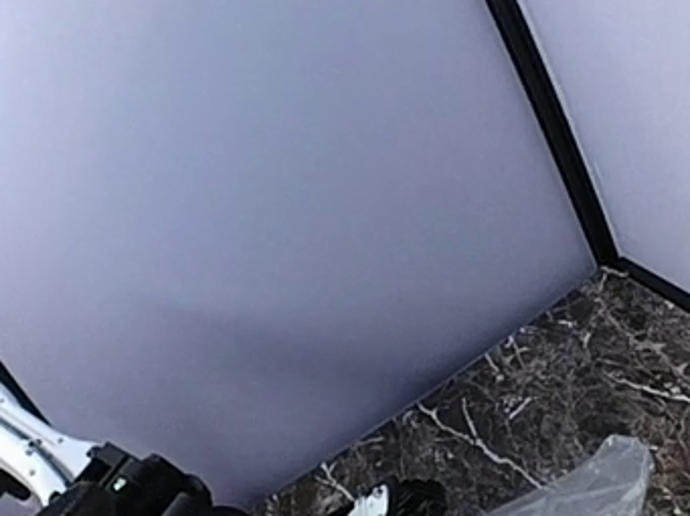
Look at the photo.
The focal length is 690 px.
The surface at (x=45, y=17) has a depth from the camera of 71 cm.
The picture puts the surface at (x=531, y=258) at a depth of 102 cm.
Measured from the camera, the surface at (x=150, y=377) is 90 cm away.
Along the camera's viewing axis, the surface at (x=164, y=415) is 93 cm out.
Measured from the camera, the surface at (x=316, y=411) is 99 cm away.
